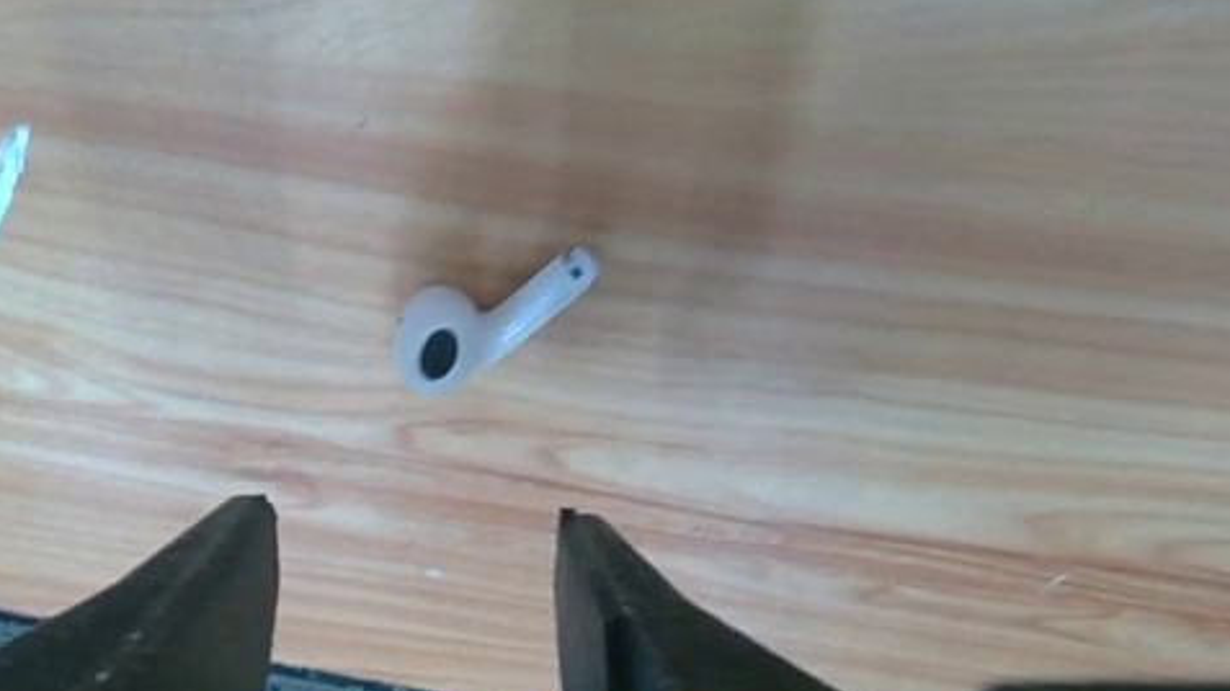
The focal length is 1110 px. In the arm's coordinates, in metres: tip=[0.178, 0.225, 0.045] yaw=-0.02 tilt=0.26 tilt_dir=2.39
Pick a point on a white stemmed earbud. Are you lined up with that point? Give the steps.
White stemmed earbud: pixel (455, 341)
Going straight down, the gripper lands at: (461, 368)
Offset right in the picture ≈ 0.002 m
Offset up in the picture ≈ 0.015 m
Picture right, in the arm's axes = (cos(yaw), sin(yaw)) = (cos(-0.02), sin(-0.02)) = (1.000, -0.020)
Picture up, in the arm's axes = (-sin(yaw), cos(yaw)) = (0.020, 1.000)
Move = offset right × picture right + offset up × picture up = 0.002 × (1.000, -0.020) + 0.015 × (0.020, 1.000) = (0.002, 0.015) m
Goal = tip + move = (0.178, 0.225) + (0.002, 0.015) = (0.180, 0.240) m
Distance to move = √(0.002² + 0.015²) = 0.015 m
Lined up (within 0.02 m)? 0.015 < 0.02, so yes
